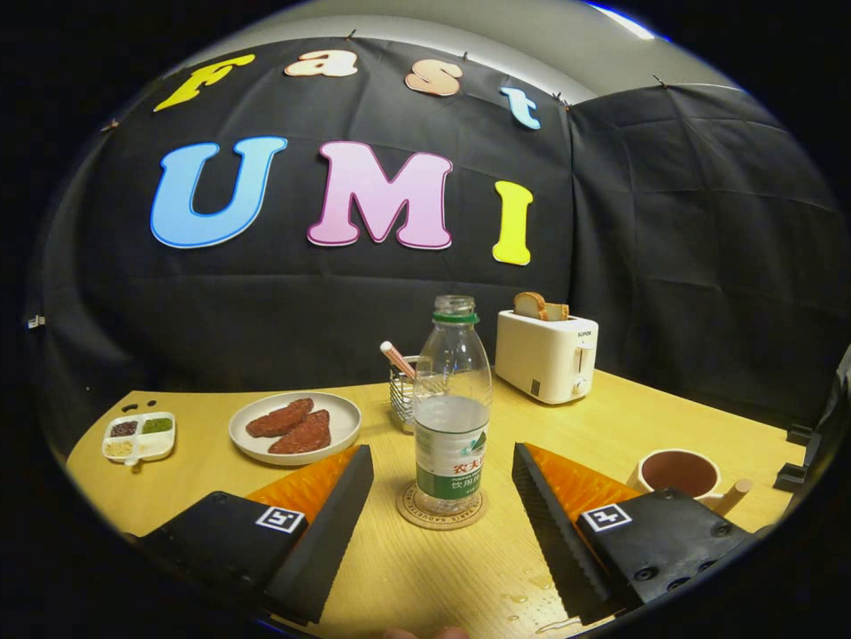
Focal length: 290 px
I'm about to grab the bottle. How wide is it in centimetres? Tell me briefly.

About 5.6 cm across.

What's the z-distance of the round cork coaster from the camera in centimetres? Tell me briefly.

About 20.9 cm from the camera.

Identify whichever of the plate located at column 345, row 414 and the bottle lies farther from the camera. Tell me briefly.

The more distant is the plate.

